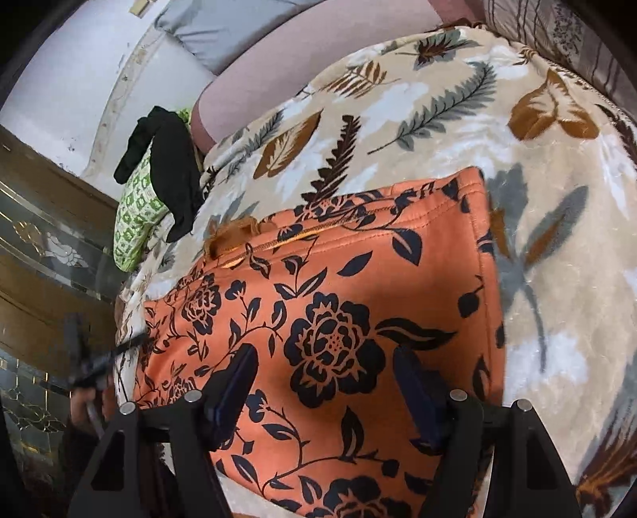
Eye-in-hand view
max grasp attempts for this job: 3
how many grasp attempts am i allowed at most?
you're allowed at most 3 grasp attempts.
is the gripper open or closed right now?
it's open
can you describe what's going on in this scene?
an orange fabric item with a black floral print is lying on a cream cover patterned with leaves. there are pillows or cushions along the top, and a black cloth over something green and white on the left. dark gripper jaws reach in from the bottom edge.
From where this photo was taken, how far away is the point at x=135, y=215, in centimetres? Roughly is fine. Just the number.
55
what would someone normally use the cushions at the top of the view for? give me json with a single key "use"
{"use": "resting or supporting the head or body"}
